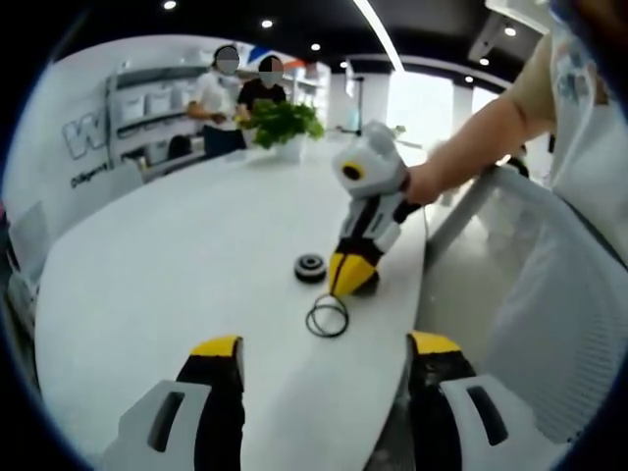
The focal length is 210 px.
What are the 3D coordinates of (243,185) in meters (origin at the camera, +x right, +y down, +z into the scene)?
(-0.240, -0.175, 0.610)

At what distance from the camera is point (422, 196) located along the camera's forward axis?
24.9cm

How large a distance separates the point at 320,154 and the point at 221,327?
3.412ft

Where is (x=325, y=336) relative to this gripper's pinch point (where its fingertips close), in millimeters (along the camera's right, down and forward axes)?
(1, 38, 84)

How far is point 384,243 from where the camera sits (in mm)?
205

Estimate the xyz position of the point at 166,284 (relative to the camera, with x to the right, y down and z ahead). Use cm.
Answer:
(-23.1, 6.4, 24.7)

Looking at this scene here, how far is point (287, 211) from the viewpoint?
44.5cm

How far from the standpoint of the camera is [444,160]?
236 millimetres

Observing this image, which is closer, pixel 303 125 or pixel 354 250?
pixel 354 250

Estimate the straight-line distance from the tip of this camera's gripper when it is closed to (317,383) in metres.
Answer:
0.079

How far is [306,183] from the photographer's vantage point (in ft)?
2.019

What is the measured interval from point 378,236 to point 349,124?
2165 mm

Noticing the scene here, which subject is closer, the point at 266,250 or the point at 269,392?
the point at 269,392

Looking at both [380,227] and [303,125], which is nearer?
[380,227]

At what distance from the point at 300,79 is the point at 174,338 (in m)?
3.984

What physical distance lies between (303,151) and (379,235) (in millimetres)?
817

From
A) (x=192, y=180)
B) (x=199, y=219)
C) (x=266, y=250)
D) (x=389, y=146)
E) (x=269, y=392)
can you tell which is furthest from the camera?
(x=192, y=180)

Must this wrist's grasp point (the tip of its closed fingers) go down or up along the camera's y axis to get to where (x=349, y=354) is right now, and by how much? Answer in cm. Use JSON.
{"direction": "down", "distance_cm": 5.2}

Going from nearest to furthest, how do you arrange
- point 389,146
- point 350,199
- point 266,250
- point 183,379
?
point 183,379, point 389,146, point 266,250, point 350,199

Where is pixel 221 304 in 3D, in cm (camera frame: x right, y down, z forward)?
(-12.2, 7.7, 22.8)

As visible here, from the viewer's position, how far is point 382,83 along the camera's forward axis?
3.864m

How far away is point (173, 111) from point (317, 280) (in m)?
2.256

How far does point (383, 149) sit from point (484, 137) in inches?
6.29

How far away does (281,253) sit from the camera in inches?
12.52

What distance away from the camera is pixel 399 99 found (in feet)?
12.811

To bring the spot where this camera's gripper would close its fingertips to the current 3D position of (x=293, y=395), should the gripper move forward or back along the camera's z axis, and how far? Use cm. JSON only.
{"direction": "forward", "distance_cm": 2.9}

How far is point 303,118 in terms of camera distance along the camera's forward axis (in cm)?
76.0
